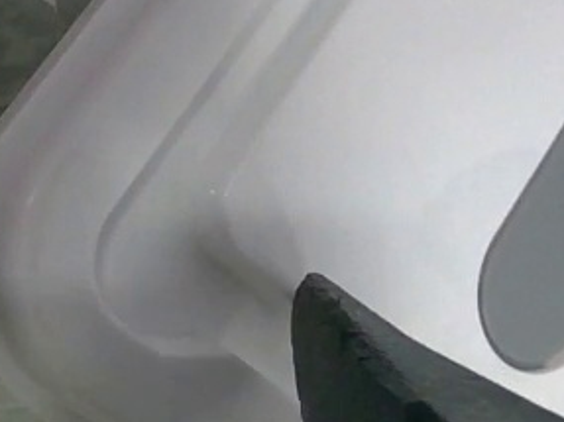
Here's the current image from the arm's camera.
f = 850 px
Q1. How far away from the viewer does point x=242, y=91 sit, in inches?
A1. 5.8 inches or so.

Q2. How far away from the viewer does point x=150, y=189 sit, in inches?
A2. 5.4 inches or so.

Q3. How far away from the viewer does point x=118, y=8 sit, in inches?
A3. 5.4 inches or so.

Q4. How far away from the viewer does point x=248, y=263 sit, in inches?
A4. 5.9 inches or so.

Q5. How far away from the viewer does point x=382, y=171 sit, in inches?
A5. 6.5 inches or so.

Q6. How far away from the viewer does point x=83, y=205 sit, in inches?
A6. 5.2 inches or so.

